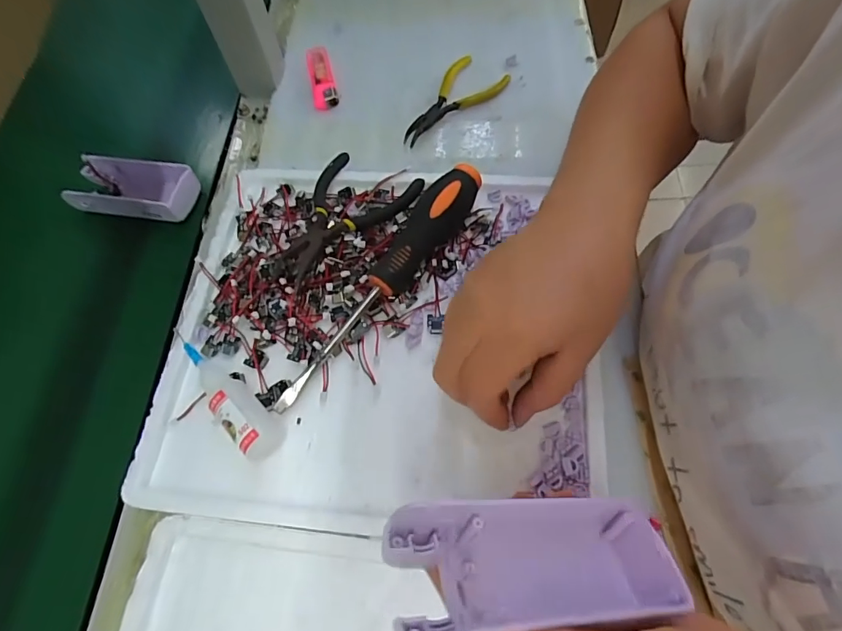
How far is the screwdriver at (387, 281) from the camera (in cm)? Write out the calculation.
Edge pixels: (460, 164), (284, 411)
Physical span parallel to the image plane ≈ 19.7 cm
Apparent span = √((460 - 284)² + (411 - 164)²) = 303 px
Focal length ≈ 460 px
Depth = focal length × physical span / apparent span = 460 × 19.7 / 303 = 29.9 cm
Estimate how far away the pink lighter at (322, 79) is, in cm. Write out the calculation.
Edge pixels: (316, 47), (328, 110)
Physical span parallel to the image plane ≈ 6.1 cm
Apparent span = √((328 - 316)² + (110 - 47)²) = 64 px
Depth = focal length × physical span / apparent span = 460 × 6.1 / 64 = 43.8 cm
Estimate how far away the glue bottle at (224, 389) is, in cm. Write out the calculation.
Edge pixels: (178, 333), (271, 454)
Physical span parallel to the image plane ≈ 9.3 cm
Apparent span = √((271 - 178)² + (454 - 333)²) = 153 px
Depth = focal length × physical span / apparent span = 460 × 9.3 / 153 = 28.0 cm
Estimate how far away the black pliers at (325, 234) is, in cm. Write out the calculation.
Edge pixels: (295, 277), (424, 182)
Physical span parallel to the image plane ≈ 11.5 cm
Apparent span = √((424 - 295)² + (277 - 182)²) = 160 px
Depth = focal length × physical span / apparent span = 460 × 11.5 / 160 = 33.1 cm
